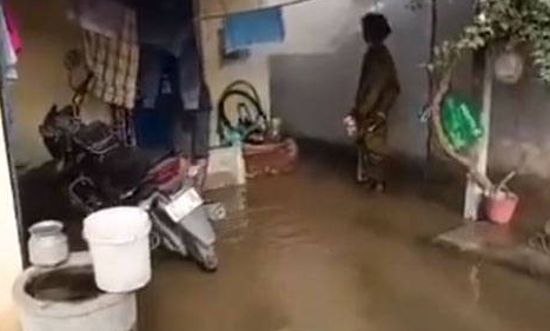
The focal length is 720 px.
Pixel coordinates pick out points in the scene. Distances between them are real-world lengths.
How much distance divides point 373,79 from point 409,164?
1032 millimetres

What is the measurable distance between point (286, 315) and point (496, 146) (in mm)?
2675

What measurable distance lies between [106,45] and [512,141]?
3258 millimetres

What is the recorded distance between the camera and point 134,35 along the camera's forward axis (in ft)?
18.6

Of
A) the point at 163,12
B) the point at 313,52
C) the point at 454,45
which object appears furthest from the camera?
the point at 313,52

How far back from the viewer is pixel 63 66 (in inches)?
248

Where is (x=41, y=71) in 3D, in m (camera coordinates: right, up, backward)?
(-1.99, 0.80, -6.20)

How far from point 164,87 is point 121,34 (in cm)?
77

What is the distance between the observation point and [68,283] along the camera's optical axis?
11.5ft

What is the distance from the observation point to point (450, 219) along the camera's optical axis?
17.2ft

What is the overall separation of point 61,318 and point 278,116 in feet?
17.0

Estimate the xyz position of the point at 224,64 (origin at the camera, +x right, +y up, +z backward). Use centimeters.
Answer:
(-46, 93, -668)

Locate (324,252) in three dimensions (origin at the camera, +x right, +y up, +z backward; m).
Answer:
(0.33, -0.58, -4.78)

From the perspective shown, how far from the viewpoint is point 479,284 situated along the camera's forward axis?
421cm

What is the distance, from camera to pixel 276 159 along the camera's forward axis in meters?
6.73

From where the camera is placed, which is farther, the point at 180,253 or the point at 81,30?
the point at 81,30

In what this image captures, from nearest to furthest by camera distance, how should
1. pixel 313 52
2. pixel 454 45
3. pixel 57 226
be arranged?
1. pixel 57 226
2. pixel 454 45
3. pixel 313 52

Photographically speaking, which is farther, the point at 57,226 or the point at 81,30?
the point at 81,30

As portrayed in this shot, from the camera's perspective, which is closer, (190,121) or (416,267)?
(416,267)

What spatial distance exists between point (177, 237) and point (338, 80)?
3.40 meters

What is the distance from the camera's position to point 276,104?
8.15 meters

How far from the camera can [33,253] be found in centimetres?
339

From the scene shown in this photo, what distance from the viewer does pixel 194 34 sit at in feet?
20.2
